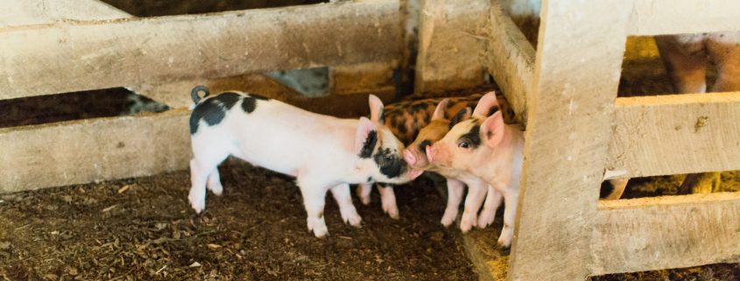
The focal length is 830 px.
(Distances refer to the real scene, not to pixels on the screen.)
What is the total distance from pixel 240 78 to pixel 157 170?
71 centimetres

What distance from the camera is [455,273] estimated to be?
13.0ft

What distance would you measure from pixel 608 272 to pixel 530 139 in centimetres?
86

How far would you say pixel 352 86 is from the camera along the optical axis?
4.80 meters

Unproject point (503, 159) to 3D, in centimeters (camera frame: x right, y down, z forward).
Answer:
(60, 9, 377)

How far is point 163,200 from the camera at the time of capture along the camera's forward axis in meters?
4.54

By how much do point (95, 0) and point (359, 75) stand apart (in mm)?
1494

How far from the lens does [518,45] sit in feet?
12.7

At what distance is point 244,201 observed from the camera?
4543 millimetres

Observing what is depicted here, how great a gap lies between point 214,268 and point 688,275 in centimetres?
220

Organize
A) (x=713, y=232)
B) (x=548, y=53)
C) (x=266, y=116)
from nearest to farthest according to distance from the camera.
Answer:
(x=548, y=53) → (x=713, y=232) → (x=266, y=116)

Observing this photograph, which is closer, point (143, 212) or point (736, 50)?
point (736, 50)

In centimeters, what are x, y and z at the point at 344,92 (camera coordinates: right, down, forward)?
(-15, -28, 480)

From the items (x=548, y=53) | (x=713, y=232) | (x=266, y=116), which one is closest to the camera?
(x=548, y=53)

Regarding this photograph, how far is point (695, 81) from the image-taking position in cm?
409

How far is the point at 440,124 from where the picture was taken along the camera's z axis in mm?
3977

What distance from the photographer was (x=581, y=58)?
2.80 m

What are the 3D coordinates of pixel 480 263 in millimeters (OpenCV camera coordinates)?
(518, 579, 3896)

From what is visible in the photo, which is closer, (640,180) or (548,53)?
(548,53)

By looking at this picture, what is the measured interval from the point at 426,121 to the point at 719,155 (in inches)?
59.0

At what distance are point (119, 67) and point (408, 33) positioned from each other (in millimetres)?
1633

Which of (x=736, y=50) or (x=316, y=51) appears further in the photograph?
(x=316, y=51)

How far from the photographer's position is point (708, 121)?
3076mm
